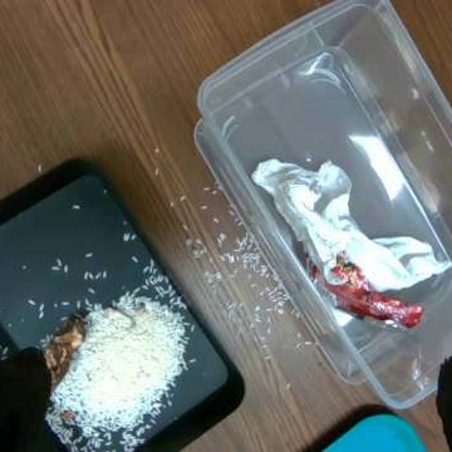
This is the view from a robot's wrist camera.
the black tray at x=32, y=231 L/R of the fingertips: left
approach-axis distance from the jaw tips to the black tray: 26.6 centimeters
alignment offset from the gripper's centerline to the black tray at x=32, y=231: left by 20.0 centimeters, then down by 9.7 centimeters
